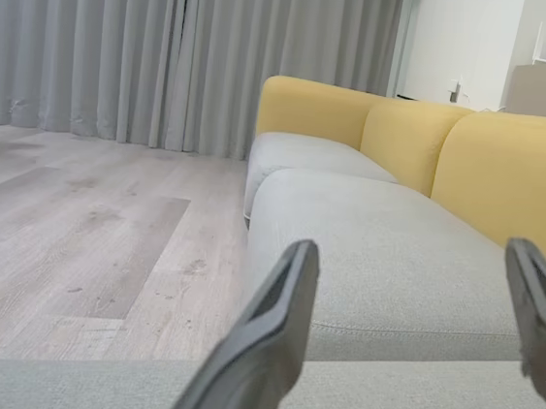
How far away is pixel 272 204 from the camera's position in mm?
1189

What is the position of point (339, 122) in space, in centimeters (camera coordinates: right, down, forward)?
(39.0, -48.0, 279.4)

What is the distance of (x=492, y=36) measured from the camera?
1.932m

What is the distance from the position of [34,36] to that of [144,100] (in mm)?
732

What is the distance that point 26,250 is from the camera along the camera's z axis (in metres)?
1.593

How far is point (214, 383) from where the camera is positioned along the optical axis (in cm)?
7.2

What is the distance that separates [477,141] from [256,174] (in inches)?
32.16

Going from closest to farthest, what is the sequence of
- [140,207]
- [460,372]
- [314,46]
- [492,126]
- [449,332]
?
[460,372], [449,332], [492,126], [140,207], [314,46]

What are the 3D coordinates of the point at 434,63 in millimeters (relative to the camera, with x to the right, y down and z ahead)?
(914, -820, 2617)

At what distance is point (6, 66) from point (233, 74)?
4.585 ft

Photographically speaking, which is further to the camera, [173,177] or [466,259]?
[173,177]

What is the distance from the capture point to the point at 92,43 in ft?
11.626

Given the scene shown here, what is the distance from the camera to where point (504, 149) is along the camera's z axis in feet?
3.862

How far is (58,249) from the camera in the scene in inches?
64.28

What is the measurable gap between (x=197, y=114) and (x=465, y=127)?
2.474 metres

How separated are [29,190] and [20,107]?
163.0cm

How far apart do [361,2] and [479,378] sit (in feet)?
11.563

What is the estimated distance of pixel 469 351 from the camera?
59.4 cm

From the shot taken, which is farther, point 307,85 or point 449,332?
point 307,85

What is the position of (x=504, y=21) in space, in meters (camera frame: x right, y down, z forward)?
(0.956, -0.782, 1.838)

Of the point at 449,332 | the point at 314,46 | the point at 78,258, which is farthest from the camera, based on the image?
the point at 314,46

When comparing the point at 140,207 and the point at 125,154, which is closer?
the point at 140,207

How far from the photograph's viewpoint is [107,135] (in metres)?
3.669
